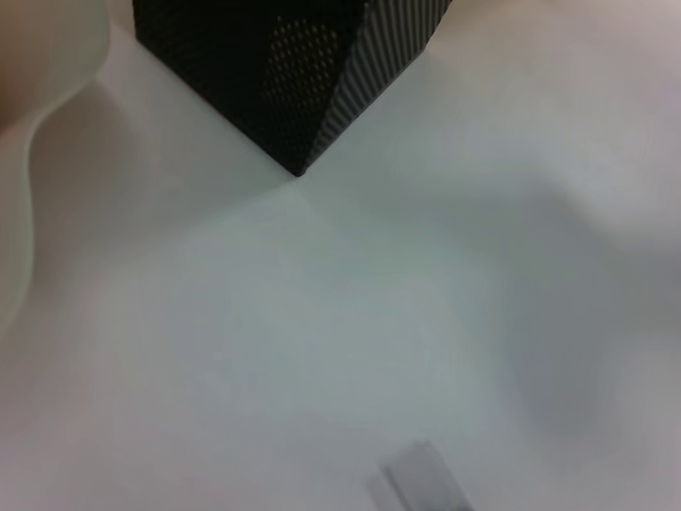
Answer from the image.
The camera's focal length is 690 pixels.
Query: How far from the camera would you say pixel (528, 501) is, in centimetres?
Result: 20.3 cm
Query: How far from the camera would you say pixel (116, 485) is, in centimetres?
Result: 18.2 cm
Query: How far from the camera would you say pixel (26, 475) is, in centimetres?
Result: 17.9 cm
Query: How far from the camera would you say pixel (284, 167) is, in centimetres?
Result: 22.1 cm
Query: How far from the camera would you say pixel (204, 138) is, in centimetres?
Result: 22.0 cm
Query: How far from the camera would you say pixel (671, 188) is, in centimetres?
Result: 25.0 cm
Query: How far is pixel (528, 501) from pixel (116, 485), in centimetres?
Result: 11.6 cm
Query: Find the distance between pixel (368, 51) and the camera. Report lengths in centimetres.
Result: 17.5 cm
